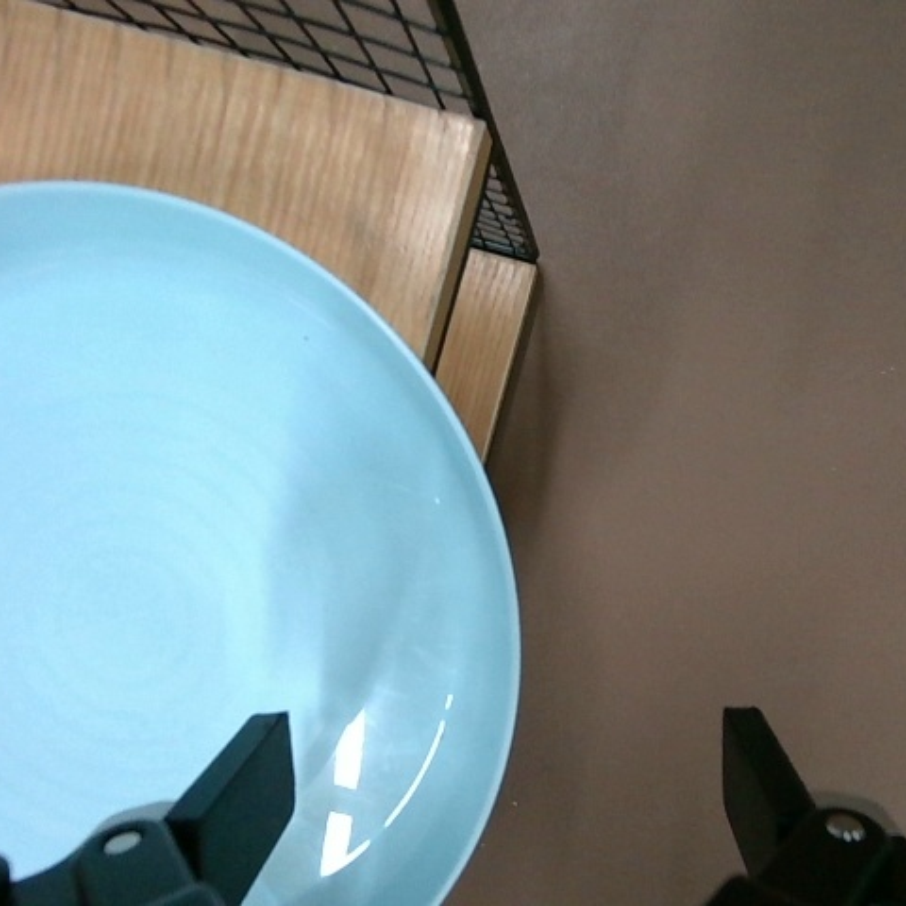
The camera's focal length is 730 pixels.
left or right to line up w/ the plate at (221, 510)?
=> Left.
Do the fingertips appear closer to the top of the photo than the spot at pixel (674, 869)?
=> Yes.
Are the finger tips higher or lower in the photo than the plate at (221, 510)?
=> Lower.
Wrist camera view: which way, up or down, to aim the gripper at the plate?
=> Up.
